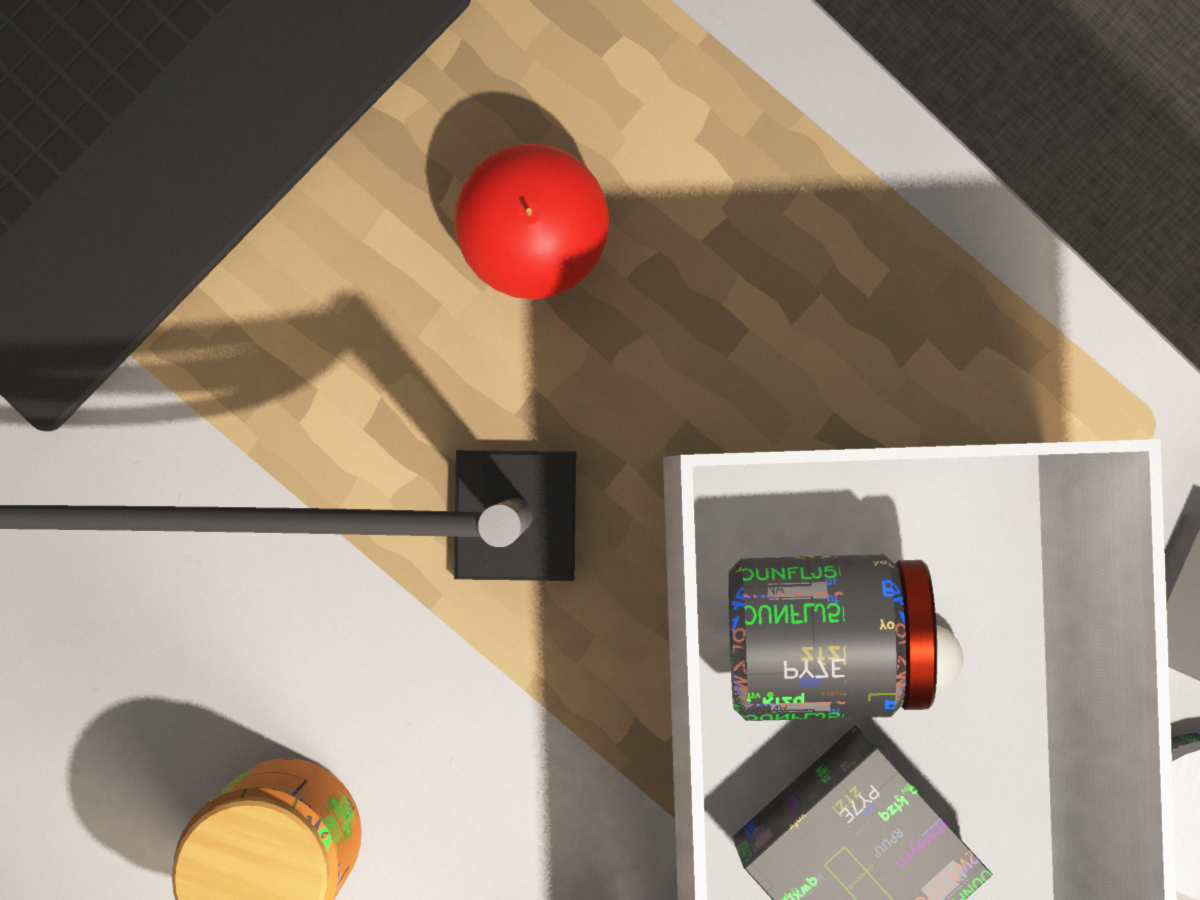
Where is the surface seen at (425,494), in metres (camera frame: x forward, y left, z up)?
(1.086, 0.091, -0.023)

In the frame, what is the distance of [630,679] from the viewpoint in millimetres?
1085

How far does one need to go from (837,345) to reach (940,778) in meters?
0.232

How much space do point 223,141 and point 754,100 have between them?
10.89 inches

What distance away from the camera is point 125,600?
1085 mm

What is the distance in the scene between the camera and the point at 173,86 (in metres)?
1.074

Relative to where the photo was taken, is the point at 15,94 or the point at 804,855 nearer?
the point at 804,855

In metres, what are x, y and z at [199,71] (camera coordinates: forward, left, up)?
(1.075, 0.207, 0.196)

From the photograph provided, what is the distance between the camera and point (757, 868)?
997 mm

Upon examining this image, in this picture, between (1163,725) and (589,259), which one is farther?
(589,259)

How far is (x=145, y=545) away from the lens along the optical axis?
3.561ft

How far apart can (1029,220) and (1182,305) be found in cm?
69.9

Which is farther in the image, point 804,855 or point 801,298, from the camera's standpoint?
point 801,298

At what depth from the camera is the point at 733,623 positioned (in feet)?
3.241

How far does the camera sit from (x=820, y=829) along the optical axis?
3.273 feet

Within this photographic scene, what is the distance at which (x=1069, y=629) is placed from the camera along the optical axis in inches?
40.35

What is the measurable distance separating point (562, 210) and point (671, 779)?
30.2cm
